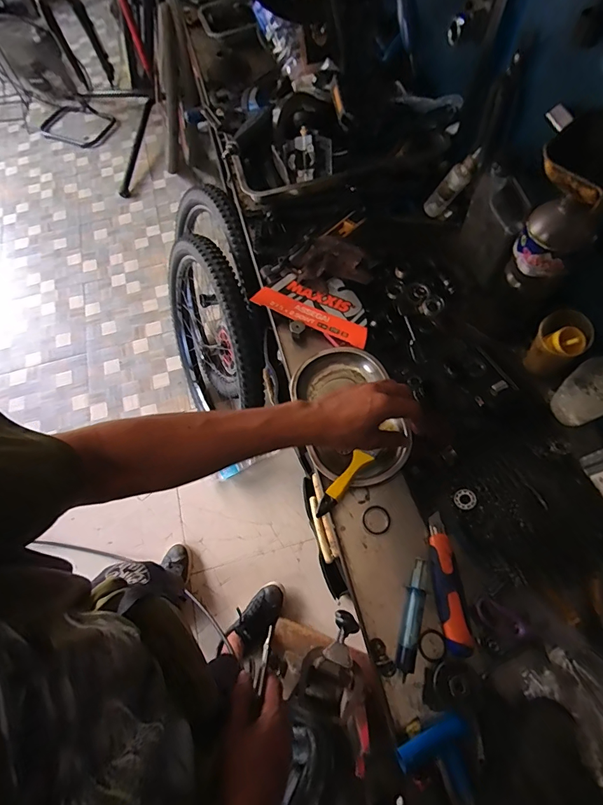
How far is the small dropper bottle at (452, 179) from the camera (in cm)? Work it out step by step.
Opposite edges: (482, 149), (427, 216)
Real size: about 15.6 cm
Size in pixels = sqrt((482 - 427)^2 + (216 - 149)^2) = 87 px
Focal length: about 400 px
Depth = focal length * real size / size in pixels = 400 * 15.6 / 87 = 71.7 cm
